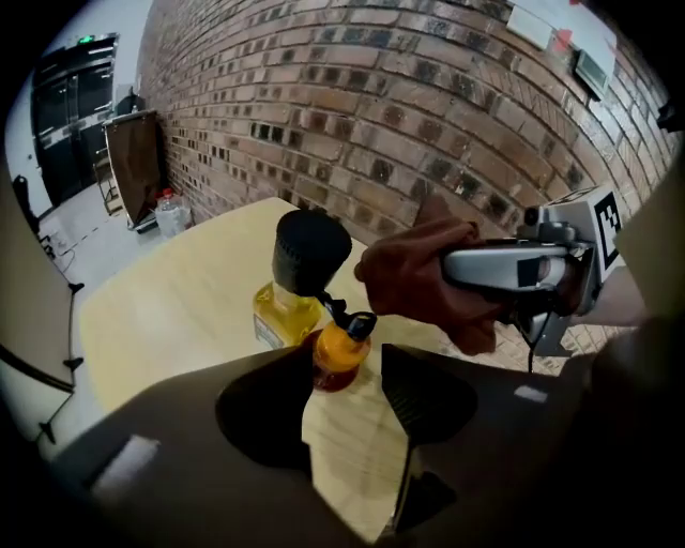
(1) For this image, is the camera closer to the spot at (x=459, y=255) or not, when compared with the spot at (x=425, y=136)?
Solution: Yes.
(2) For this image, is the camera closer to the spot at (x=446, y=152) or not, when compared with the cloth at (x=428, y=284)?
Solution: No.
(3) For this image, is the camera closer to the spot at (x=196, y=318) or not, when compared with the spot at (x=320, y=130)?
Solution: Yes.
